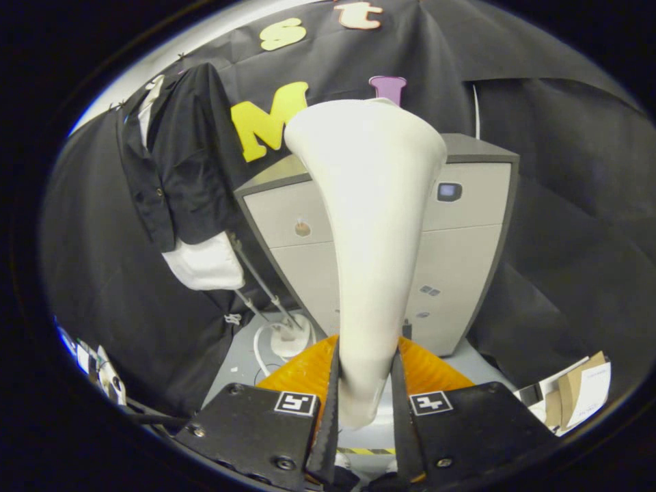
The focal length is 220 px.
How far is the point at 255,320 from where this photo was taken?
658 millimetres

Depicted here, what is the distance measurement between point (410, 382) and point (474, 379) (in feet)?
1.351

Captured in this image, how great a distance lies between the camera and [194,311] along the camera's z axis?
563mm

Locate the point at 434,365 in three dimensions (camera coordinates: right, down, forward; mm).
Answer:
(50, 69, 85)

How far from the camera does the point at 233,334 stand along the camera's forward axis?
2.039 ft

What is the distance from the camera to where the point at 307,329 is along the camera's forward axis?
1.669 ft

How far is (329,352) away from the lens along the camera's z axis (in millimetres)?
113

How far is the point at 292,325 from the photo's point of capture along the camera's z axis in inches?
20.03

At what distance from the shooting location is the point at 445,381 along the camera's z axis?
0.068 meters

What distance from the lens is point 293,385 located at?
7.7 centimetres

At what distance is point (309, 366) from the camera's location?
96 mm

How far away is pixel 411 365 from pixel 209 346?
710 millimetres

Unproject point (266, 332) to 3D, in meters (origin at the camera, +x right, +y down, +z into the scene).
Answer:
(-0.194, 0.290, 0.594)

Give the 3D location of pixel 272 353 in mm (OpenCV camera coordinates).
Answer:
(-163, 327, 516)

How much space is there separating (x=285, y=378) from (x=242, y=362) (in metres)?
0.580

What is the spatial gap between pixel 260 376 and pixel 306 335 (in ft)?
0.646
